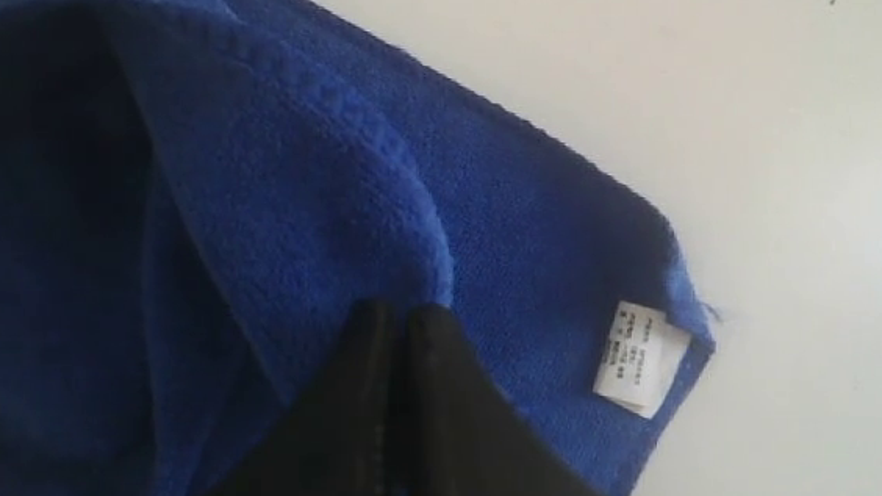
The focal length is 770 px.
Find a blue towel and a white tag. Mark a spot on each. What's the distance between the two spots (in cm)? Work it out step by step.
Blue towel: at (111, 377), depth: about 19.1 cm
White tag: at (643, 354), depth: about 19.9 cm
Difference across the image: about 13.3 cm
Depth difference = 19.9 - 19.1 = 0.8 cm
Straight-line distance = sqrt(difference across the image^2 + depth difference^2) = sqrt(13.3^2 + 0.8^2) = 13.3 cm
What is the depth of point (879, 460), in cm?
20.1
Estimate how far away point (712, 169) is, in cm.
21.8
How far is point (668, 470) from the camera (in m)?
0.201
